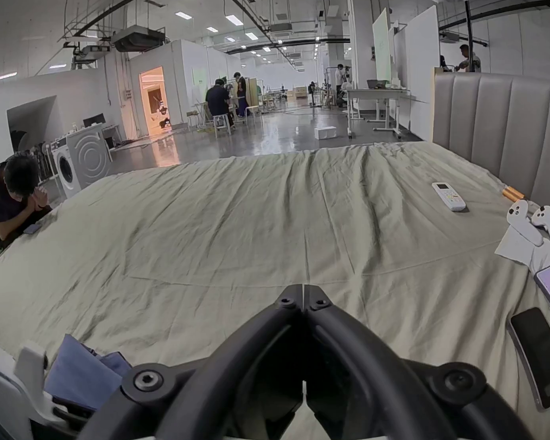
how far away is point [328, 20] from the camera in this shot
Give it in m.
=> 5.080 m.
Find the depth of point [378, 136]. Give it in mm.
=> 3004 mm.
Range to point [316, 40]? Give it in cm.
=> 552.6 cm.
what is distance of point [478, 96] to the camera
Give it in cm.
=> 47.5 cm.
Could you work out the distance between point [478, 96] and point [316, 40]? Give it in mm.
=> 7303 mm.
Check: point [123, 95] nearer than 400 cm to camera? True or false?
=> False.
